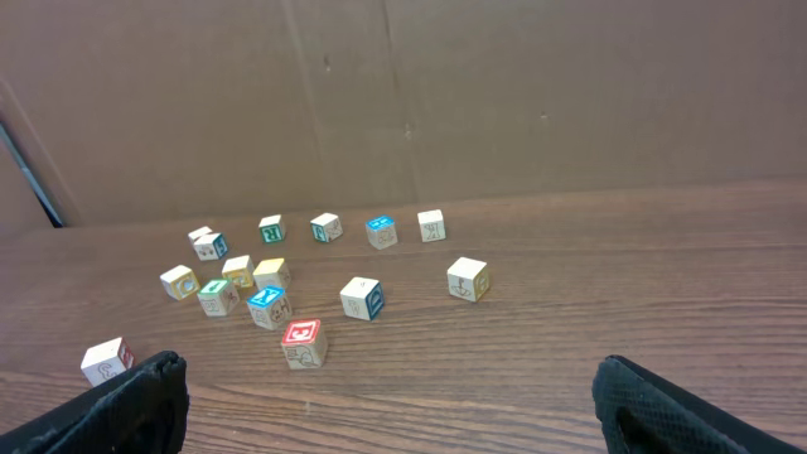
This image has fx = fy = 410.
Nudging the pale cream cube located at (180, 283) so it sits nearer the image's vertical centre line means moving it which way, right or left? Return JSON.
Answer:
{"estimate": "right"}
Tapping the teal-faced cube located at (270, 308) on its left edge sends it which way, toward the centre or away from the centre of the image? Return JSON.
Answer:
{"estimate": "toward the centre"}
